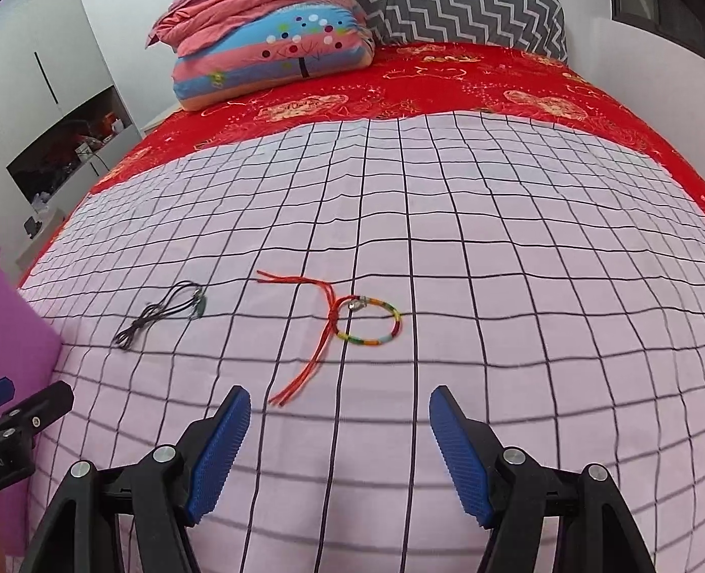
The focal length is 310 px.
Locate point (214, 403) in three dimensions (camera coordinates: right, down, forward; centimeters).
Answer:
(-9.7, 8.0, 19.2)

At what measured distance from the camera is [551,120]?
0.45 metres

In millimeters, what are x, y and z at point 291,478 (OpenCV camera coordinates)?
(-35, 112, 156)

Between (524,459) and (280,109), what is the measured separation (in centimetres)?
77.0

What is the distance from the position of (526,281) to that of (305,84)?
2.801 ft

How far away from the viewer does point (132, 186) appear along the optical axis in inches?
20.61

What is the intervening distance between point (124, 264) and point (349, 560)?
0.40 meters

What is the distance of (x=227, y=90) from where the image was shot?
785 mm

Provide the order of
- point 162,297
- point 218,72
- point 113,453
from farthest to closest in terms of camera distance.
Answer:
point 218,72 > point 162,297 > point 113,453

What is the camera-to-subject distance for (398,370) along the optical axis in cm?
19.1

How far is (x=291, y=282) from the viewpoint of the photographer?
10.13 inches

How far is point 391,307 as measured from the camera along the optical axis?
0.22 metres

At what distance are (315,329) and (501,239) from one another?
0.590ft

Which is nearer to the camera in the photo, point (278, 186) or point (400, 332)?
point (400, 332)

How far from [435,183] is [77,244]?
2.039 feet

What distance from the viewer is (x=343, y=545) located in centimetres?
12.6

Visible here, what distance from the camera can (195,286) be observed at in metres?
0.27

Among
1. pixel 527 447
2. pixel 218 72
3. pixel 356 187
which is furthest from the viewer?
pixel 218 72

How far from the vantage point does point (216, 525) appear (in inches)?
5.40

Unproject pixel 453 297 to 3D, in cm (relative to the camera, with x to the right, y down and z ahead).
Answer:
(7.5, 0.7, 22.4)

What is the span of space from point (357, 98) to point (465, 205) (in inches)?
18.29

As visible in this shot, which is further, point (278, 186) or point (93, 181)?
point (93, 181)
